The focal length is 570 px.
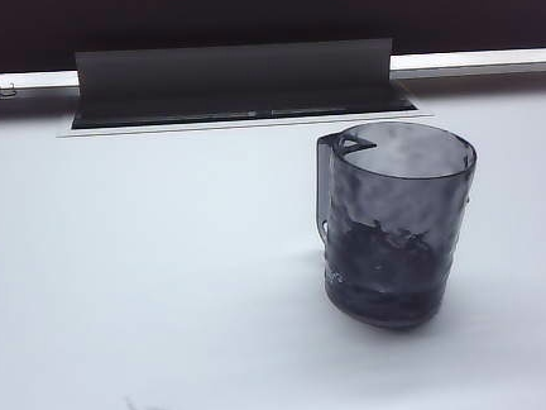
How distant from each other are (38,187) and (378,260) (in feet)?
0.991

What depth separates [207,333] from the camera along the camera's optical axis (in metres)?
0.328

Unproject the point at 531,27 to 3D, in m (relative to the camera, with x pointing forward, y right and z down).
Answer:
(0.737, 0.318, -0.219)

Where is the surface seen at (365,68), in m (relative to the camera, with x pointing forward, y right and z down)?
(0.694, 0.110, -0.162)

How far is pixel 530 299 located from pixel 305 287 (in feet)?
0.448

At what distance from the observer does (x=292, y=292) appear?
0.361 metres

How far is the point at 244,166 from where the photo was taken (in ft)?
1.691

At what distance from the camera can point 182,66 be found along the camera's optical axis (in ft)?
2.132

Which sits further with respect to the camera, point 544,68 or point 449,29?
point 544,68

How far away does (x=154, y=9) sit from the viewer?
642 mm

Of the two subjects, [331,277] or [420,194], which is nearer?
[420,194]

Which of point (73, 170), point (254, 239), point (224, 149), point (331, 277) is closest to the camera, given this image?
point (331, 277)

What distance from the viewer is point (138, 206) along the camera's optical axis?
451 millimetres

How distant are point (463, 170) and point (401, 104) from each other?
341 millimetres

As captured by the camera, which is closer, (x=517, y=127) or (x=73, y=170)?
(x=73, y=170)

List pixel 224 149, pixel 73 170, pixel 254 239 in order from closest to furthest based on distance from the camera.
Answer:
pixel 254 239
pixel 73 170
pixel 224 149

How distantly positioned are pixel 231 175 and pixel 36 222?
0.166 metres

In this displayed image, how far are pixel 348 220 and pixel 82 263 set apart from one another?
0.186 m

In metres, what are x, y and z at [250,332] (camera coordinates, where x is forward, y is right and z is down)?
(0.330, -0.013, 0.074)

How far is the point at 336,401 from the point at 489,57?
619mm

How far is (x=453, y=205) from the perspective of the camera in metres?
0.304

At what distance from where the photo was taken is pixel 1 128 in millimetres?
580

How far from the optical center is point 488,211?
1.488 feet
